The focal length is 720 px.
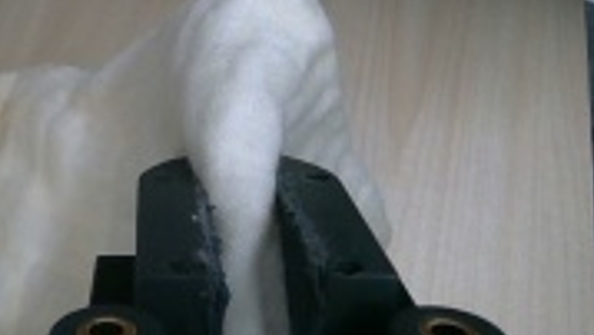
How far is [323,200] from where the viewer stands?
0.099 m

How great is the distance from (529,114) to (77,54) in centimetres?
15.5

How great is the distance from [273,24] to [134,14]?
0.126 meters

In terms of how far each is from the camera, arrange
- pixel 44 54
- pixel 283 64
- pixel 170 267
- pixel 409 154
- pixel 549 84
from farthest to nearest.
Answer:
pixel 549 84
pixel 409 154
pixel 44 54
pixel 283 64
pixel 170 267

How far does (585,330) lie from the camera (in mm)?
230

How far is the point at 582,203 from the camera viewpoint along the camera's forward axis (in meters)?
0.252

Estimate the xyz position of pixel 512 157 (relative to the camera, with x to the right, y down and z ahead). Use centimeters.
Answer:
(7.0, -0.3, 25.4)

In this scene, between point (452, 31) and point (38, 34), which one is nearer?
point (38, 34)

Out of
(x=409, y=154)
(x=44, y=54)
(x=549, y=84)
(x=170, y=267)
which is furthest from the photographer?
(x=549, y=84)

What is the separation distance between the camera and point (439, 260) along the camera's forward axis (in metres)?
0.227

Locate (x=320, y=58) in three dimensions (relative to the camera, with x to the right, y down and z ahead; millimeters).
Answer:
(4, -19, 131)

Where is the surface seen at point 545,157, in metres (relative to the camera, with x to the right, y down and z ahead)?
(0.081, -0.003, 0.258)

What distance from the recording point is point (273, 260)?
0.321 feet

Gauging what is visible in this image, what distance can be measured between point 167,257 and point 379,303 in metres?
0.024

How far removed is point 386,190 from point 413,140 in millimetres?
22

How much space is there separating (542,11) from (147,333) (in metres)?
0.256

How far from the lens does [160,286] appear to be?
0.078 m

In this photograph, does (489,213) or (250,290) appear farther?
(489,213)

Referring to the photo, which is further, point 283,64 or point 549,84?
point 549,84

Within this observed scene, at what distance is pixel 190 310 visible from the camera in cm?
8.0

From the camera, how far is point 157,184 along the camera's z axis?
10.0cm

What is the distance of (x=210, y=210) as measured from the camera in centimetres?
10.1

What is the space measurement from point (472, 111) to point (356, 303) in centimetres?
18.8
